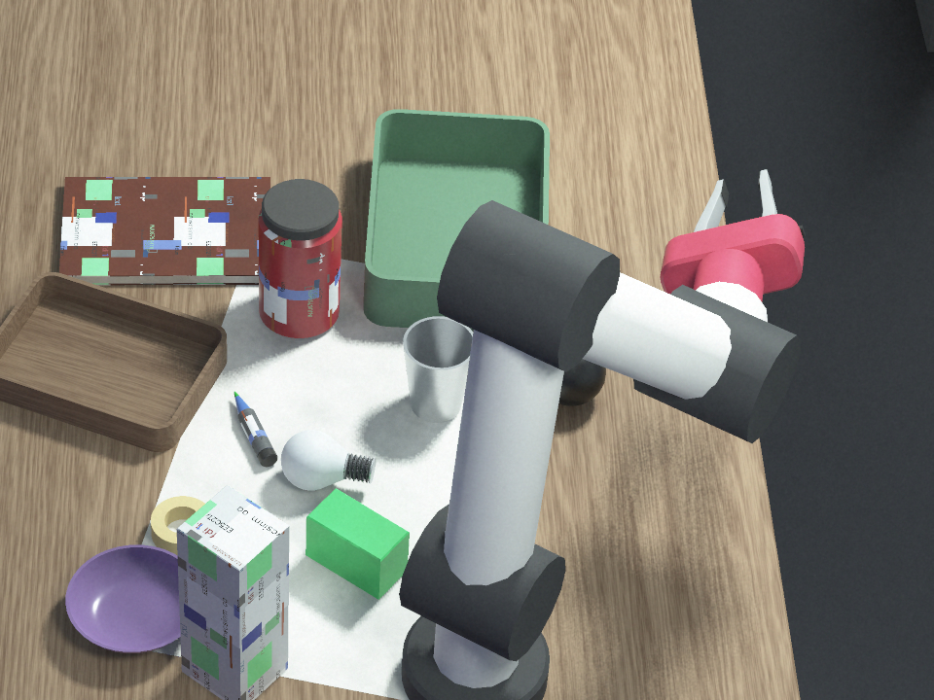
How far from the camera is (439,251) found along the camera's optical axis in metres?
2.846

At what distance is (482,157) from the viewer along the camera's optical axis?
2934 mm

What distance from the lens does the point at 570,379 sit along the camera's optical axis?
8.747ft

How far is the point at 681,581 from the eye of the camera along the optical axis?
2570 millimetres

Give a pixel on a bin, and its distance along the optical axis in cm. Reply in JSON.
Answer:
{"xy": [439, 196], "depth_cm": 290.1}

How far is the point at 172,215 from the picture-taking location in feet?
9.339

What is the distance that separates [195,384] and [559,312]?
64.9 cm

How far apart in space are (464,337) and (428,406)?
0.244ft

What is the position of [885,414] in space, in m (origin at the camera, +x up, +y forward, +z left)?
(-0.093, 4.012, -0.601)

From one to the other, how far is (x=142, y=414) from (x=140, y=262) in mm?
195

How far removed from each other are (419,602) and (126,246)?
62.7 centimetres

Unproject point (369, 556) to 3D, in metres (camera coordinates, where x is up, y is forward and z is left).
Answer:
(-0.185, 2.502, 0.088)

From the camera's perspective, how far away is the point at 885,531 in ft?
12.668

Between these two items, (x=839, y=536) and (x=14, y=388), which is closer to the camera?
(x=14, y=388)

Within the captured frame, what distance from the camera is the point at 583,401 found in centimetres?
268.5

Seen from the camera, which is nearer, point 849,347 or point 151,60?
point 151,60

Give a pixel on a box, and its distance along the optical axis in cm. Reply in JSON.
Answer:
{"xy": [233, 596], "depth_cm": 233.0}

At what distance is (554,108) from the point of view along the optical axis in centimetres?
301.0

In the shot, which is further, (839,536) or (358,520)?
(839,536)
